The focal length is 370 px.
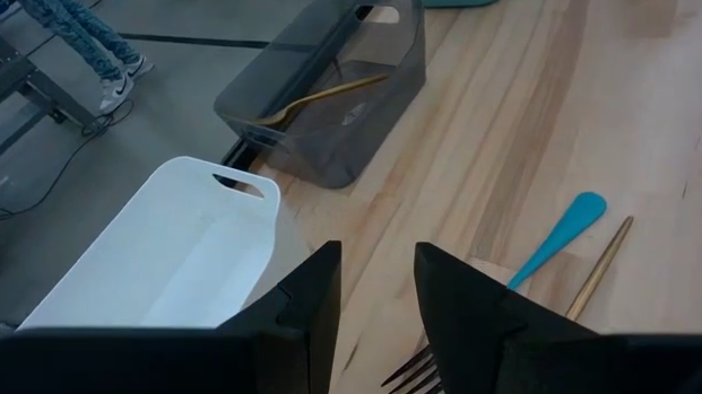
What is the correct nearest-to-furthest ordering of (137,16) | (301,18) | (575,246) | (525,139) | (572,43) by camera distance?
(575,246) → (525,139) → (572,43) → (301,18) → (137,16)

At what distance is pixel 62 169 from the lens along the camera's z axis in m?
2.153

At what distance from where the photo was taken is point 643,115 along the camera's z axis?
0.961 feet

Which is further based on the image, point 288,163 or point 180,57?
point 180,57

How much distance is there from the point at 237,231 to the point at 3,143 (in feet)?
8.903

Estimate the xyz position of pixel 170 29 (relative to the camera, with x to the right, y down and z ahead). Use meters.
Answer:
(-1.475, -1.365, 2.965)

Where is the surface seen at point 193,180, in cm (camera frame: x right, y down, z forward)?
(-13.5, -1.5, 31.4)

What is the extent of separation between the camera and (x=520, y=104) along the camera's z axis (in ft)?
1.113

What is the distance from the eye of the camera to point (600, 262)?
0.239 meters

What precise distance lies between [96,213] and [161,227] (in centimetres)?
186.2

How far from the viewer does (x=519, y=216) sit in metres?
0.276

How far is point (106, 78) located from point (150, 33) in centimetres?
87.6

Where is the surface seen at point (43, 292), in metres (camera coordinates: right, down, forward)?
(-1.356, 0.424, 1.593)

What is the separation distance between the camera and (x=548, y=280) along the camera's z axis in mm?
244

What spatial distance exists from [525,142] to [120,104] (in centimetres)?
276.6

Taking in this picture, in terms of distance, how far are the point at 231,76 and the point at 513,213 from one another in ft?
7.351

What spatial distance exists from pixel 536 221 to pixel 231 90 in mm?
294

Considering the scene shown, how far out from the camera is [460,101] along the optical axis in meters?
0.364

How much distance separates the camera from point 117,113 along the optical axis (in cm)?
236.4

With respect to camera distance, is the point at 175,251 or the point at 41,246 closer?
the point at 175,251

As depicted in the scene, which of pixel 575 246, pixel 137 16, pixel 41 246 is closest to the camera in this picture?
pixel 575 246

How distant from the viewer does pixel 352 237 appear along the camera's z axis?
0.310m

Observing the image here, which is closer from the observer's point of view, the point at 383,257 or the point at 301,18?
the point at 383,257
